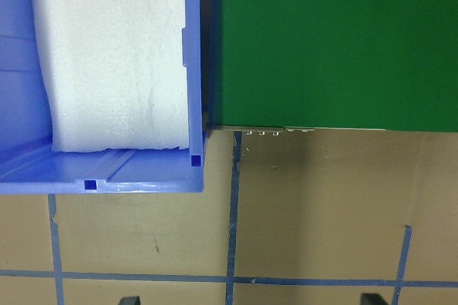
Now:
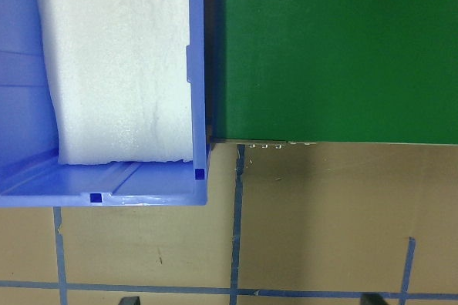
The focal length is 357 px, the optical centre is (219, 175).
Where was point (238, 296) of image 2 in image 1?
[235, 284]
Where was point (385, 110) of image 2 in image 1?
[383, 97]
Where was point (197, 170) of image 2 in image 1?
[193, 157]
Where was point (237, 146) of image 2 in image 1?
[234, 134]
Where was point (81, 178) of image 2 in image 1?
[75, 165]
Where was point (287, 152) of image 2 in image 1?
[284, 139]
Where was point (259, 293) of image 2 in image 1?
[255, 281]
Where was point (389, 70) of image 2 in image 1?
[388, 56]
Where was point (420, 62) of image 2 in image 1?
[420, 47]
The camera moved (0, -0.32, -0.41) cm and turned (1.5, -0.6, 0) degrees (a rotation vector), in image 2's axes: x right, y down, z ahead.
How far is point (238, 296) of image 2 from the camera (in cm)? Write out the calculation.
In image 1: (235, 284)
Lens distortion: small
Without the rotation = (235, 284) rotated by (-1.5, 0.6, 0) degrees = (239, 294)
Shift in y = 294 - 296 = -2 px, too small to triangulate
Depth ≈ 50.6 cm
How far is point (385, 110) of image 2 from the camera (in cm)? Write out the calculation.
In image 1: (383, 97)
Lens distortion: small
Without the rotation = (383, 97) rotated by (-1.5, 0.6, 0) degrees = (387, 106)
Shift in y = 106 - 110 = -4 px, too small to triangulate
Depth ≈ 36.8 cm
